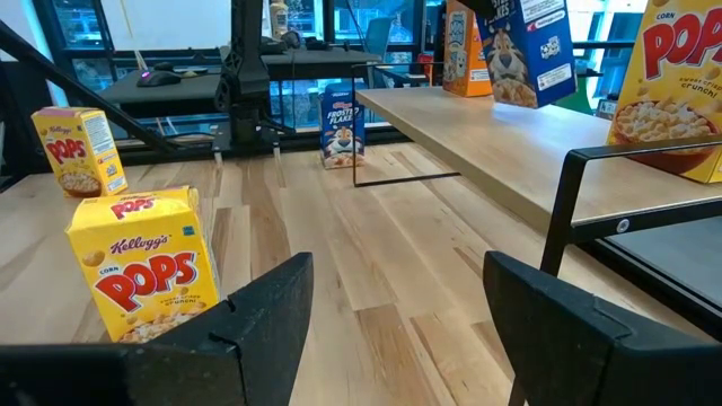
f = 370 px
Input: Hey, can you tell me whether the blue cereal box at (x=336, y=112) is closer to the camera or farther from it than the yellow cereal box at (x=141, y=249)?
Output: farther
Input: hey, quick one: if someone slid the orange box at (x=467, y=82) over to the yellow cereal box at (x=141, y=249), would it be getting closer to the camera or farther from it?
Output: closer
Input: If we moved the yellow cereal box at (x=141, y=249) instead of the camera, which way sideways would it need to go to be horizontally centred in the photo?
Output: right
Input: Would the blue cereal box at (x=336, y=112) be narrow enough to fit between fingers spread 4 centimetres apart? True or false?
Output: false
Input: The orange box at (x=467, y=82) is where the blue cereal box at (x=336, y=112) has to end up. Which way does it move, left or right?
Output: right
